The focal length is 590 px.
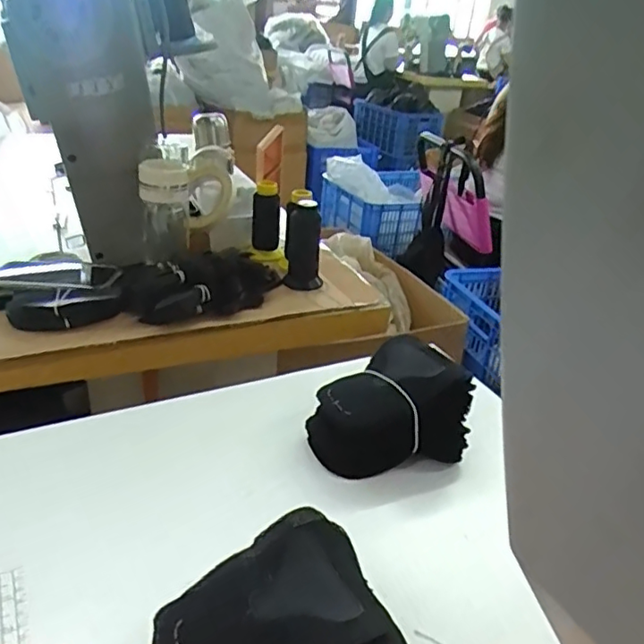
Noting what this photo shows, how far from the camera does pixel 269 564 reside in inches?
15.52

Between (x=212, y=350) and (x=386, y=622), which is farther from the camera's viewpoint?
(x=212, y=350)

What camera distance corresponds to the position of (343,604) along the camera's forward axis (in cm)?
36.6

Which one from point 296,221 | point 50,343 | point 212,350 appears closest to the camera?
point 50,343

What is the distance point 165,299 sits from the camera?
28.52 inches

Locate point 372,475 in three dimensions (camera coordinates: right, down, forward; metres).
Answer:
(0.047, 0.144, 0.555)

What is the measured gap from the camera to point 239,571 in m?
0.40

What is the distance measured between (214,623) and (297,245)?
1.940 ft

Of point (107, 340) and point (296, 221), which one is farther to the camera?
point (296, 221)

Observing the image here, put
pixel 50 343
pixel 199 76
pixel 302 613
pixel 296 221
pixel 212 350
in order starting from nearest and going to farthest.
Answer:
pixel 302 613, pixel 50 343, pixel 212 350, pixel 296 221, pixel 199 76

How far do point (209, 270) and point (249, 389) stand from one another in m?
0.18

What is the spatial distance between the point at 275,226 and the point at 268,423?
1.534 feet

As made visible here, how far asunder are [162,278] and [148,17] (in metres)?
0.33

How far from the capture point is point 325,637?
350 millimetres

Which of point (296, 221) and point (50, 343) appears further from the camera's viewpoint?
point (296, 221)

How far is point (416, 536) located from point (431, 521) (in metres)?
0.02

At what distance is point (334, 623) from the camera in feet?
1.17

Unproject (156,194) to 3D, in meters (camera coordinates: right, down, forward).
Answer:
(-0.216, -0.167, 0.772)

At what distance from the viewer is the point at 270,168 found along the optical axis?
98.5 centimetres

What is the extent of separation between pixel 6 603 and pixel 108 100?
608 millimetres

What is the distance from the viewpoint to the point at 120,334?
28.32 inches

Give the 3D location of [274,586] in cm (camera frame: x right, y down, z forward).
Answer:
(-3.1, 16.9, 37.8)

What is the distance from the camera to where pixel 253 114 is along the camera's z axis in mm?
2707
